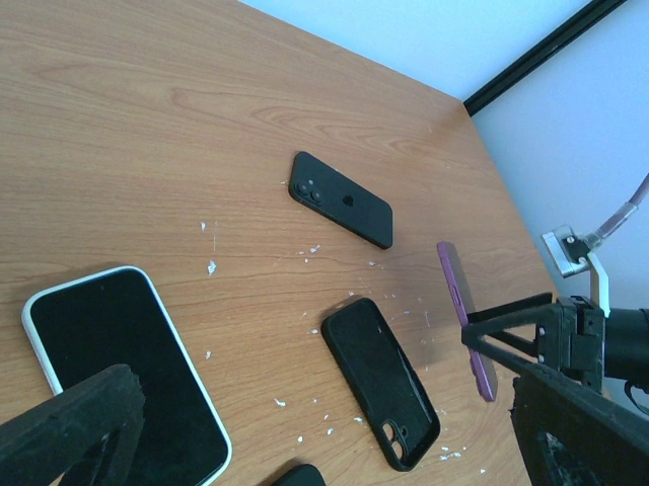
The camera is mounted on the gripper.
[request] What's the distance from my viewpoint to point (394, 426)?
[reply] 36.4 cm.
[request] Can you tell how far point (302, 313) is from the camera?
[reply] 36.1 cm.
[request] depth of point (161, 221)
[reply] 31.6 cm.
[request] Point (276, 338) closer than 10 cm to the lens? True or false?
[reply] False.
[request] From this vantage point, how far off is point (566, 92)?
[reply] 78.0 cm.
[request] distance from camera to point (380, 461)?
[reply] 34.2 cm.
